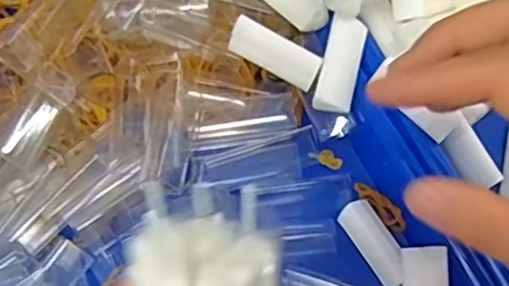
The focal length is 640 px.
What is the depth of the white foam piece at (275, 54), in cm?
31.2
